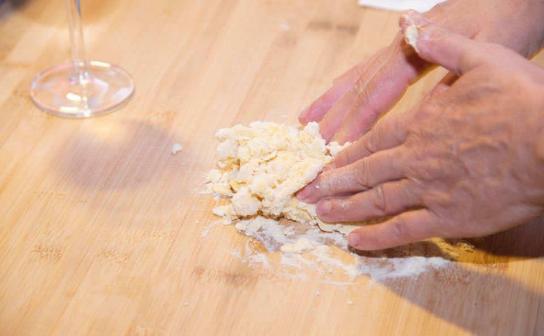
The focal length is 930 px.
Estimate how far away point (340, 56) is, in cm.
74.0
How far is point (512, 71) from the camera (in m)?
0.520
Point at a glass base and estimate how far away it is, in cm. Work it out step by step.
Pixel: (81, 90)
Opposite edges: (30, 93), (133, 85)
Size in the image = sqrt((133 - 30)^2 + (93 - 85)^2) = 103 px
Actual size ≈ 7.8 cm
Distance = focal length * actual size / size in the image = 930 * 7.8 / 103 = 70.4 cm
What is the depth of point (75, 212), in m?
0.601
